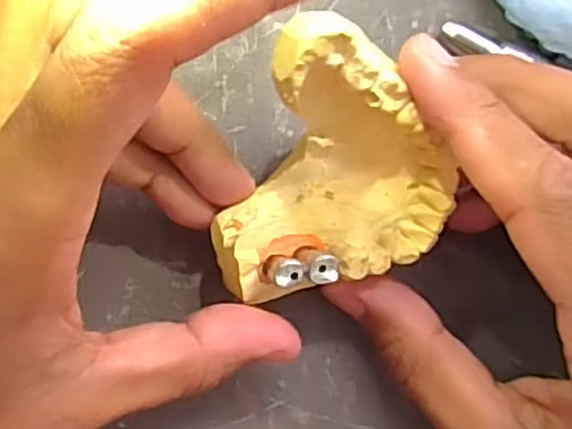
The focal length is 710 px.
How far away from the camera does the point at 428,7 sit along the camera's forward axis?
22.0 cm

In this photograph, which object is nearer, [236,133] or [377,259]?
[377,259]

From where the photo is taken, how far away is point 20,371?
5.24 inches

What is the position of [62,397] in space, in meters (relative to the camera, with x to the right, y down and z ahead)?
(-0.048, 0.039, 0.145)

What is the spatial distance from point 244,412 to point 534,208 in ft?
0.315

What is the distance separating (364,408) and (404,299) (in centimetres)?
3.9

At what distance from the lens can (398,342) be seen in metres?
0.187

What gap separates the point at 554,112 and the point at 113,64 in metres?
0.105

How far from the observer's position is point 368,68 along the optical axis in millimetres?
162

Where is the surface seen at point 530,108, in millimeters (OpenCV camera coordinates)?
(54, -24, 168)

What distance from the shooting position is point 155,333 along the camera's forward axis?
160 mm

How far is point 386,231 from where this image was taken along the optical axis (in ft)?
0.611

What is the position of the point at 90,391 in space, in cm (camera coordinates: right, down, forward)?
(-4.3, 3.9, 15.0)

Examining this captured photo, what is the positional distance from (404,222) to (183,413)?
0.080 meters

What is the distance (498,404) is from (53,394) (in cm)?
10.8

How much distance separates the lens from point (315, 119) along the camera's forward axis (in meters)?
0.178

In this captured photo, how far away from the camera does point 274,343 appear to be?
0.169 metres

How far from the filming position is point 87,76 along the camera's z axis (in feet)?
0.346
